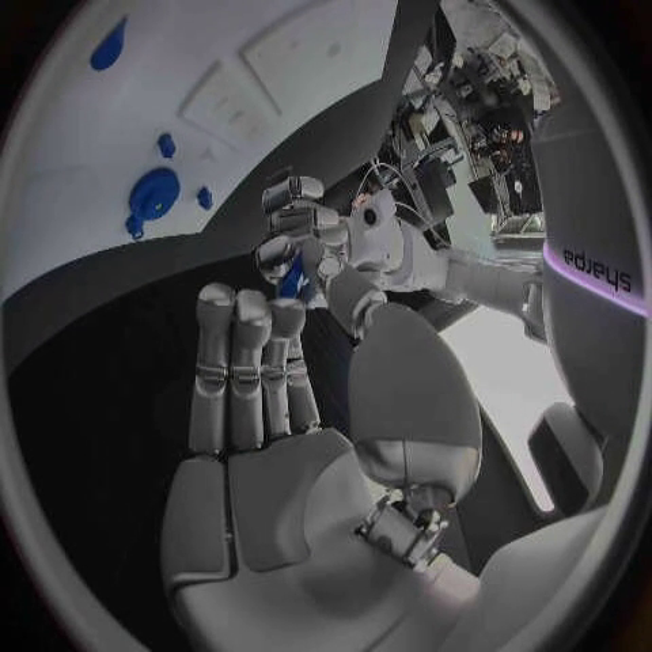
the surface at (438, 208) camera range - 103 cm
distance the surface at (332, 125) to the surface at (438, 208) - 116 cm
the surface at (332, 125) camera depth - 26 cm
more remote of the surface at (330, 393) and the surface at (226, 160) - The surface at (330, 393)
